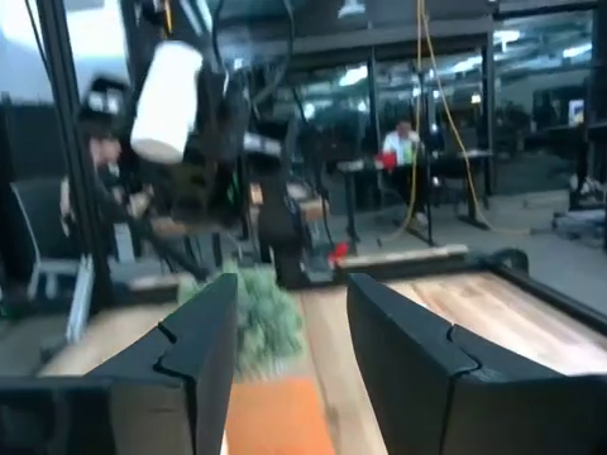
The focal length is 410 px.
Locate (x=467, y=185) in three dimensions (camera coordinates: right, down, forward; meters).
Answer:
(1.721, -0.451, 4.559)

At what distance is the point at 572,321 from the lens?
0.58 m

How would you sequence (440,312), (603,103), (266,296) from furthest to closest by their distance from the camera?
(603,103)
(440,312)
(266,296)

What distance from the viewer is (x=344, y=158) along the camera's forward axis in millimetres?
4400

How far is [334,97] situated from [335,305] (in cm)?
395.4

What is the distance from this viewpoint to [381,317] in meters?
0.09

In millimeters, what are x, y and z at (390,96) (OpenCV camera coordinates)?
(892, -1369, 4410)

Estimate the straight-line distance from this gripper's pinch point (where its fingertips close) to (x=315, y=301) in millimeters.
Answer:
617

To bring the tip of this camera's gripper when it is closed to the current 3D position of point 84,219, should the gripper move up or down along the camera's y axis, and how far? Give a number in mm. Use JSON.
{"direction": "up", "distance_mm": 33}

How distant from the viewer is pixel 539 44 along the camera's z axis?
447.8cm

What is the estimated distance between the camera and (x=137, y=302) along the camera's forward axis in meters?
0.77

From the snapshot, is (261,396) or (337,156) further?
(337,156)

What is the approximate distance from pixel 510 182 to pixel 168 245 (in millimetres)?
4710

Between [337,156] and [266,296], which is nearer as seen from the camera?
[266,296]

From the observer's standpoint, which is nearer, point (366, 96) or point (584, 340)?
point (584, 340)

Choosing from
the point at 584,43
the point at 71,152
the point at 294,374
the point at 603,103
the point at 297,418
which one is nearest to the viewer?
the point at 297,418

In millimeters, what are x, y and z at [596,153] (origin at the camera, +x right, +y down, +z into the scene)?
(2501, -637, 3785)

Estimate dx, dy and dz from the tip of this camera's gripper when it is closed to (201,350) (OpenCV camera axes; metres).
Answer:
(-0.016, 0.002, -0.045)

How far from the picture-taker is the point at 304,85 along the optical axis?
432.3cm

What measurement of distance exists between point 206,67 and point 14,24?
4190 mm

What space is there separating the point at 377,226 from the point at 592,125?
79.05 inches

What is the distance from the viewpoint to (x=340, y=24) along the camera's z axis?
166.42 inches

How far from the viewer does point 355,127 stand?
4372mm

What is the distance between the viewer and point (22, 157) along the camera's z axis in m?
2.52

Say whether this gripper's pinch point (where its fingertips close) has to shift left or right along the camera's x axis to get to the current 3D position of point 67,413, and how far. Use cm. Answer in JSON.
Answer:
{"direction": "left", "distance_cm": 1.8}

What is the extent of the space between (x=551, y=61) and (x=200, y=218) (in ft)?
16.96

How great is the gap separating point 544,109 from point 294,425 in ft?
16.32
